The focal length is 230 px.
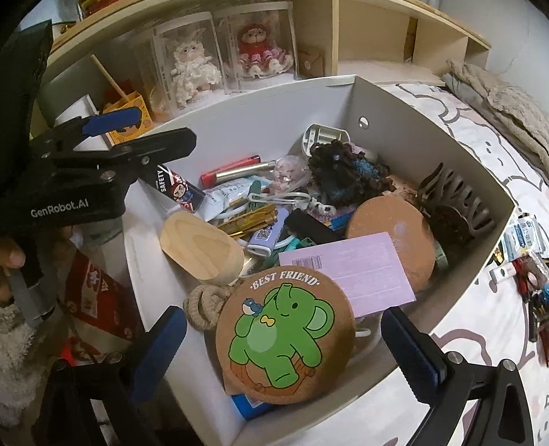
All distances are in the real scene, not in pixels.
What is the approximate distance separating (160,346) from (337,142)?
220 millimetres

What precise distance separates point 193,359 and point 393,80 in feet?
2.439

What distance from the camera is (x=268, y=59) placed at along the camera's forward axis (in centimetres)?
42.6

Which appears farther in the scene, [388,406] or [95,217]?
[388,406]

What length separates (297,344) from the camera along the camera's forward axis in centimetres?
12.6

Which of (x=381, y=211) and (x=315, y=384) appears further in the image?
(x=381, y=211)

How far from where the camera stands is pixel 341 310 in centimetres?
13.1

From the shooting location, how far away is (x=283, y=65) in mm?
444

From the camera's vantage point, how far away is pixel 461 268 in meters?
0.152

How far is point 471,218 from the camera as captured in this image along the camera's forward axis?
160mm

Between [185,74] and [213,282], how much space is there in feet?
1.358

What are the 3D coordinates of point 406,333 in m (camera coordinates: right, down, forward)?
(0.055, 0.045, 0.076)

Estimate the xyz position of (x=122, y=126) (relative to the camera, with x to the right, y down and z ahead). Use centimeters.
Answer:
(-14.3, -9.4, 16.8)

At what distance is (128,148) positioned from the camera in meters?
0.092

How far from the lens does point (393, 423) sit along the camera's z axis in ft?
0.424

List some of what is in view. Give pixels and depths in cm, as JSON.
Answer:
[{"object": "white open-topped container", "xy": [450, 161], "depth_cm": 19.2}, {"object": "pale purple card", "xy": [350, 269], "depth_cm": 16.4}, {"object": "round cork coaster", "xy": [287, 333], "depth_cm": 13.3}]

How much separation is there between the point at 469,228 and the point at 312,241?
6.07 inches

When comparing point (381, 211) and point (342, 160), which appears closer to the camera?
point (381, 211)
